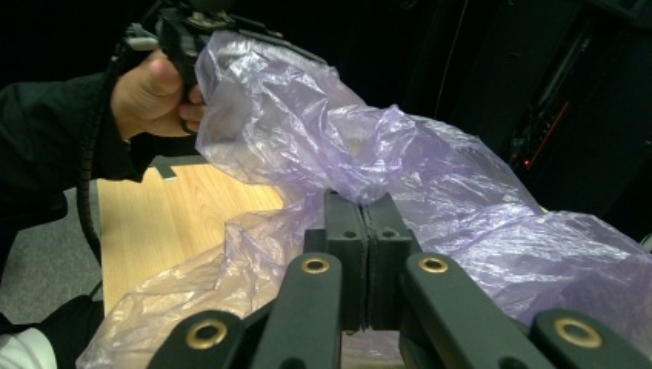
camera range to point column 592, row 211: 1.528 meters
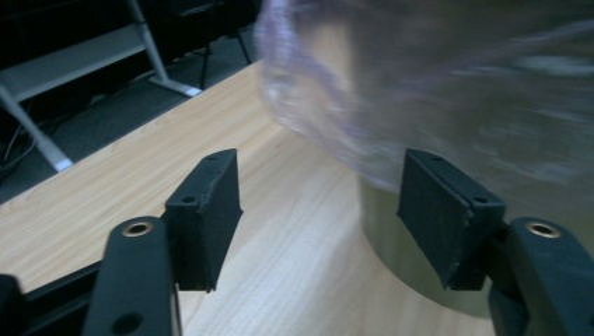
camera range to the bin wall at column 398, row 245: 0.192 meters
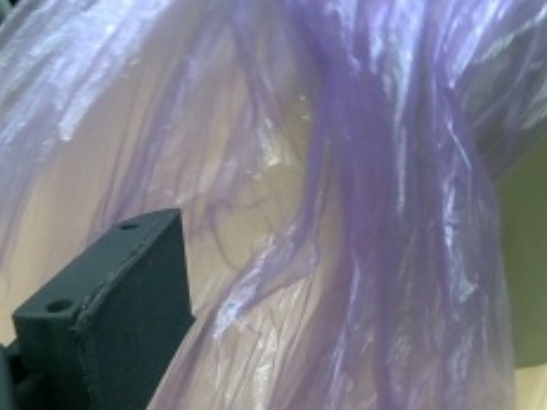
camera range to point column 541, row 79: 0.095 meters
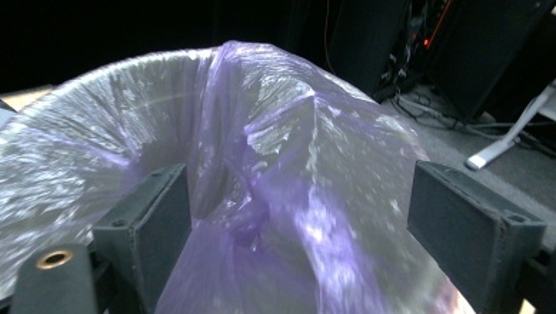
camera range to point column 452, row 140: 1.697 meters
